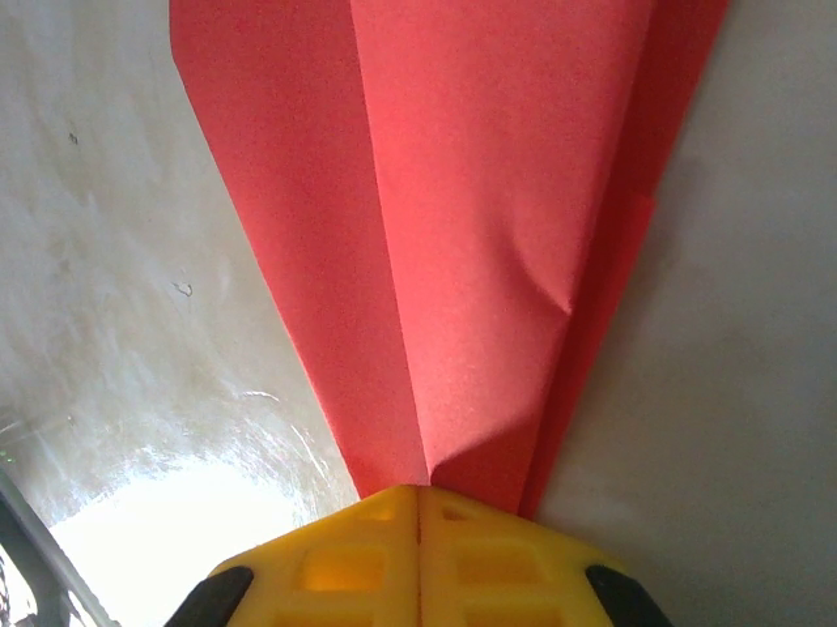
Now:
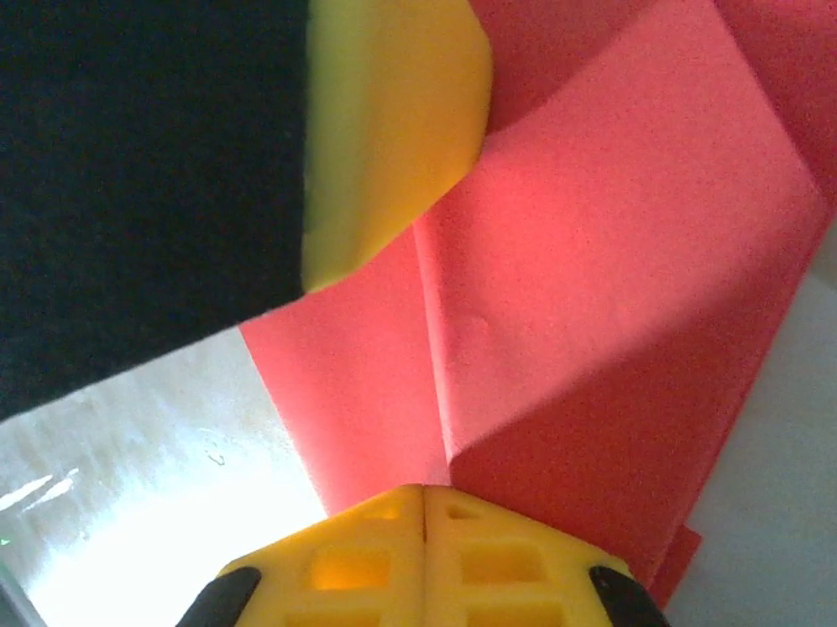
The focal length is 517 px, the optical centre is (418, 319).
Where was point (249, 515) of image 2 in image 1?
[217, 348]
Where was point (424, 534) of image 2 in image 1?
on the gripper
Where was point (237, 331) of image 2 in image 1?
[198, 131]
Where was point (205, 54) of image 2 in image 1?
out of view
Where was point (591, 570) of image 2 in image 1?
on the gripper
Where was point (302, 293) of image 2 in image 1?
moved
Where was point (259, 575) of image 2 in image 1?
on the gripper
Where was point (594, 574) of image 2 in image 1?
on the gripper
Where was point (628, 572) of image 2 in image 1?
on the gripper
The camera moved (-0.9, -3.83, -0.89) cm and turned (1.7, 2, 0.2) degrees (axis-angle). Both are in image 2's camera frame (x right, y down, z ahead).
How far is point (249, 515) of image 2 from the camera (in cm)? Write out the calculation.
In image 1: (217, 348)
Lens distortion: small
Without the rotation = (217, 348) rotated by (-1.7, -2, -0.2) degrees = (196, 365)
Parallax in y = 365 - 515 = -150 px
Pixels from centre = 365 - 319 = 46 px
Depth = (focal length · move down - pixels from centre · move ahead) / parallax = (517 · (-3.83) - 46 · (-0.89)) / (-150) = (-1980.11 - (-40.94)) / (-150) = -1939.17 / (-150) = 12.9 cm
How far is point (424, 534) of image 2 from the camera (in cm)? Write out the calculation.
In image 1: it moves with the camera, so can't triangulate
Estimated depth ≈ 7.2 cm
